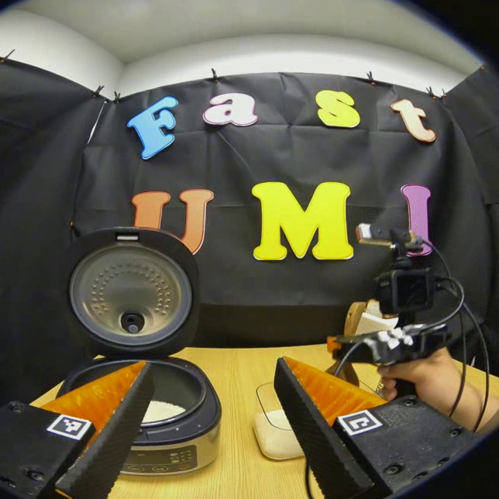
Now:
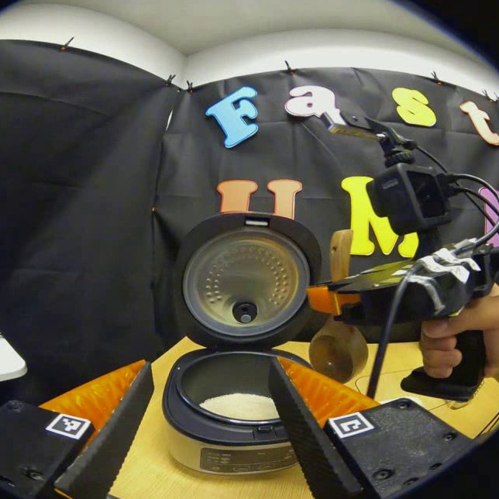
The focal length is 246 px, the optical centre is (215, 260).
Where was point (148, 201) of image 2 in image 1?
[66, 216]
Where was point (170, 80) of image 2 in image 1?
[98, 91]
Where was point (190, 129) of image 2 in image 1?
[110, 141]
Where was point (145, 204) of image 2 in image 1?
[63, 218]
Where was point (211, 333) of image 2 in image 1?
[105, 343]
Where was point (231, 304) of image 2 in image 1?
[118, 315]
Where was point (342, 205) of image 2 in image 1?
[252, 212]
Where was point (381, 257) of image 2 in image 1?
[295, 261]
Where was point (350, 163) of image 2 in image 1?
[263, 169]
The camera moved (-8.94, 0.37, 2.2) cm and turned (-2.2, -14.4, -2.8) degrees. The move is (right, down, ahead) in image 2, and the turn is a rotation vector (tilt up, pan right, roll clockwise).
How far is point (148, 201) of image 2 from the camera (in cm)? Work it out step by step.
Same point in image 1: (66, 216)
Lens distortion: too large to triangulate
Depth ≈ 95.4 cm
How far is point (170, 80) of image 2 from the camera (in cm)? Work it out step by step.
Same point in image 1: (98, 91)
Lens distortion: too large to triangulate
Depth ≈ 92.6 cm
